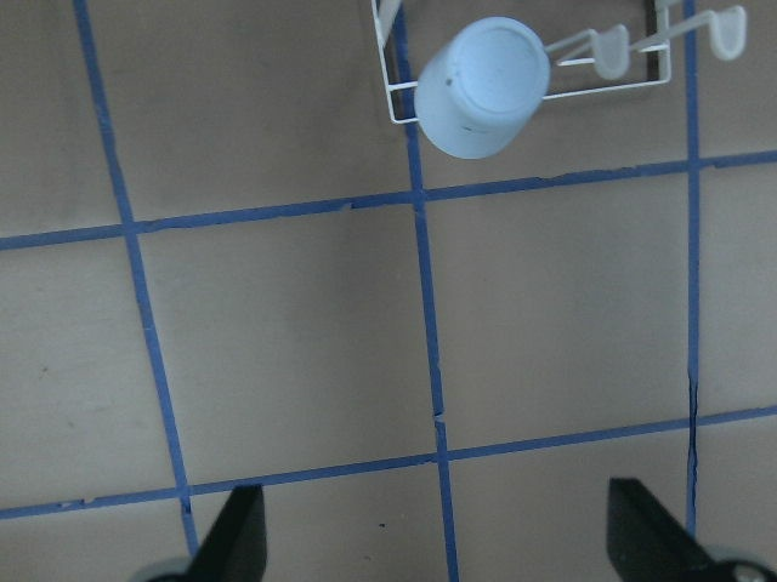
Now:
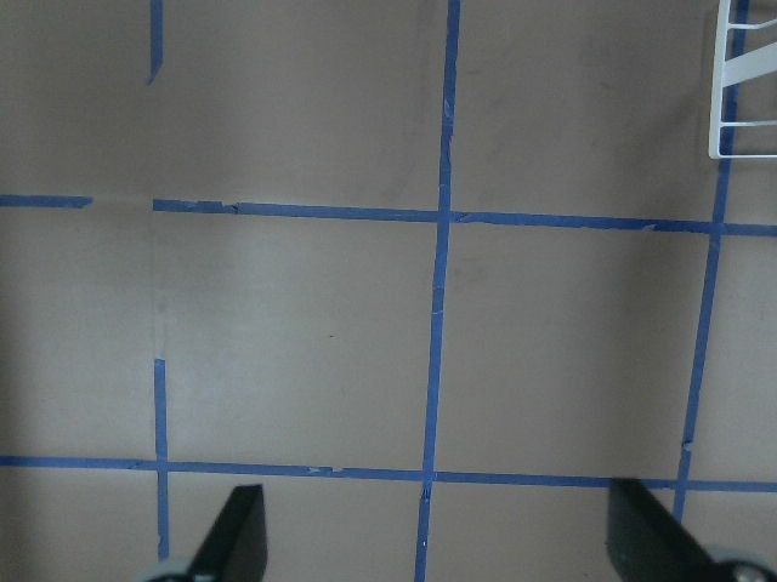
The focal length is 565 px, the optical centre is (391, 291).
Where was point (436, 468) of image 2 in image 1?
[190, 482]
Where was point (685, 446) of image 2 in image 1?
[437, 419]
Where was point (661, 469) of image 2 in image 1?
[419, 445]
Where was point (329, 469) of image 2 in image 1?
[81, 502]
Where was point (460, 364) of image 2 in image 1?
[187, 376]
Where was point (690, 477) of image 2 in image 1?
[449, 447]
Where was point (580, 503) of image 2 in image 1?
[345, 491]
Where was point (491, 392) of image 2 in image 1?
[226, 398]
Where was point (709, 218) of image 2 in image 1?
[408, 187]
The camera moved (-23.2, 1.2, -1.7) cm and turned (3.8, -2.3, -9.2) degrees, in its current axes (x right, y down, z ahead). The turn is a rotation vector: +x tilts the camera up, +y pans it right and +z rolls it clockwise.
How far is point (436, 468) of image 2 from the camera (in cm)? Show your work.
In image 1: (190, 482)
Lens distortion: small
Corrected for the turn = (190, 482) rotated by (-3.8, 2.3, 9.2) degrees = (180, 488)
Parallax in x = 180 − 436 = -256 px
Pixels from centre = 180 − 391 = -211 px
Depth = (focal length × move right − pixels from centre × move ahead) / parallax = (565 × (-23.2) − (-211) × (-1.7)) / (-256) = (-13108 − 358.7) / (-256) = -13466.7 / (-256) = 52.6 cm
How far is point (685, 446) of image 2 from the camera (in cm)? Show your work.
In image 1: (437, 419)
Lens distortion: small
Corrected for the turn = (437, 419) rotated by (-3.8, 2.3, 9.2) degrees = (436, 467)
Parallax in x = 436 − 685 = -249 px
Pixels from centre = 436 − 391 = 45 px
Depth = (focal length × move right − pixels from centre × move ahead) / parallax = (565 × (-23.2) − 45 × (-1.7)) / (-249) = (-13108 − (-76.5)) / (-249) = -13031.5 / (-249) = 52.3 cm
